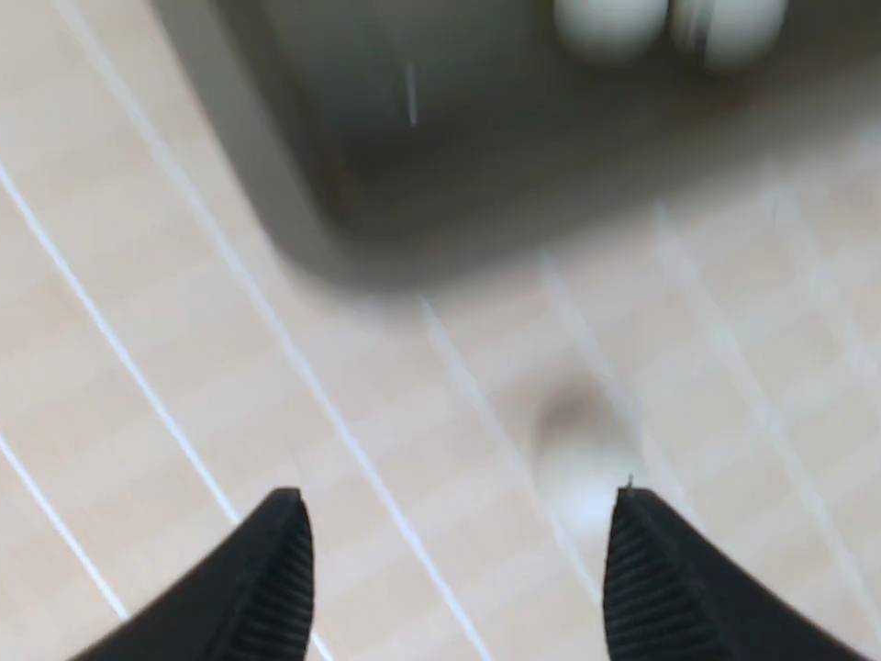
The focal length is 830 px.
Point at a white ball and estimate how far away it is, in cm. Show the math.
Pixel: (724, 30)
Edges: (673, 35), (778, 35)
Size in pixels = 778 - 673 = 105 px
True size ≈ 3.8 cm
Distance = focal length * true size / size in pixels = 830 * 3.8 / 105 = 30.0 cm
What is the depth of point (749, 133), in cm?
22.2
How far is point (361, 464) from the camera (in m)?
0.292
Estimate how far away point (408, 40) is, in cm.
29.2
